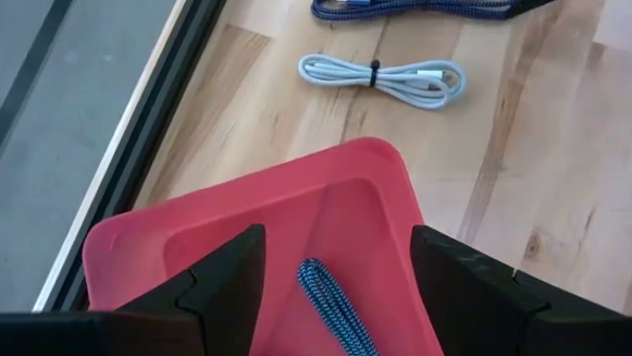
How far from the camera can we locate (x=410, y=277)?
240mm

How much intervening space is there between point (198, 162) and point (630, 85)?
1.023 feet

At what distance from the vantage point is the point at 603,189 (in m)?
0.238

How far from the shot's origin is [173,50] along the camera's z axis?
0.264m

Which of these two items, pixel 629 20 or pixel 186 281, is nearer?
pixel 186 281

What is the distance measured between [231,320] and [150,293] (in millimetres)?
17

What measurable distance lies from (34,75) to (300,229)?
1534mm

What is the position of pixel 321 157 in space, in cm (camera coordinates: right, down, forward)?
(0.3, -1.1, 19.4)

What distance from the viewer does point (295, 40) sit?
0.901 ft

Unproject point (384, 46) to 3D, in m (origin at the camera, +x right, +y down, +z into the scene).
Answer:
(0.052, -0.100, 0.267)

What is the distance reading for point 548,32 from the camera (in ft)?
0.844

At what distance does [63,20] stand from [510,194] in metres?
1.652

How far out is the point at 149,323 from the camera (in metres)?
0.042

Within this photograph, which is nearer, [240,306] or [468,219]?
[240,306]

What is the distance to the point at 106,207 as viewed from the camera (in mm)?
252

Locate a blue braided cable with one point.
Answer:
(331,299)

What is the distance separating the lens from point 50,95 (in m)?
1.270

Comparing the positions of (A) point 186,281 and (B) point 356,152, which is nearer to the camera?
(A) point 186,281
